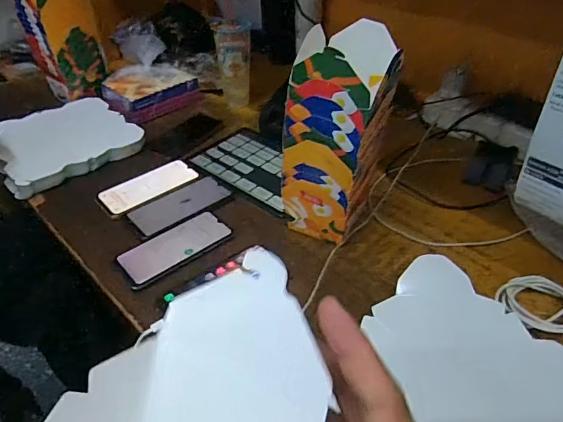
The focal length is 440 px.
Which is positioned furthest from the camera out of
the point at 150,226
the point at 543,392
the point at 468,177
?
the point at 468,177

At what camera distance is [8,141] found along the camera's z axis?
2.627 feet

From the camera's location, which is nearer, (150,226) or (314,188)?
(314,188)

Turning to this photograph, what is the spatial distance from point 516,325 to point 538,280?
8.4 cm

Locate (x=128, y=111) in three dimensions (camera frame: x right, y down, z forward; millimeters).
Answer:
(-316, -205, 911)

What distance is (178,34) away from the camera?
1.171 m

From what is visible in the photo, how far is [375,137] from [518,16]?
0.450m

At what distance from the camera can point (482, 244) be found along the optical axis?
63.6cm

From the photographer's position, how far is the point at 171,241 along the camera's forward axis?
0.644 m

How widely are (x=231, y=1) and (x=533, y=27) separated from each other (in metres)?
0.727

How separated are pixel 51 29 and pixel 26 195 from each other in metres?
0.356

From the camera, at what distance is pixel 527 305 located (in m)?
0.568

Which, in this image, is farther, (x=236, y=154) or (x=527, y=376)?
(x=236, y=154)

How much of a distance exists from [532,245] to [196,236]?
1.640 feet

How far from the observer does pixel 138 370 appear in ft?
0.757

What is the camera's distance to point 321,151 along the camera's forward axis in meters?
0.544

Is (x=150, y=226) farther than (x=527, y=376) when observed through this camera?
Yes

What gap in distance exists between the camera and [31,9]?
832 millimetres

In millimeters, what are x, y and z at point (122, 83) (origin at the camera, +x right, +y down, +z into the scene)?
(-341, -273, 947)

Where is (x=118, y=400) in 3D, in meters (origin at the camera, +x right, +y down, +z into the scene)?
(-0.084, 0.098, 0.228)

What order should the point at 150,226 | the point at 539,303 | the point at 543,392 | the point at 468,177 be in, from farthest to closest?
the point at 468,177 > the point at 150,226 > the point at 539,303 > the point at 543,392

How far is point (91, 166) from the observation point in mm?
787

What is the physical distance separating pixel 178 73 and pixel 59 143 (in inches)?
12.15
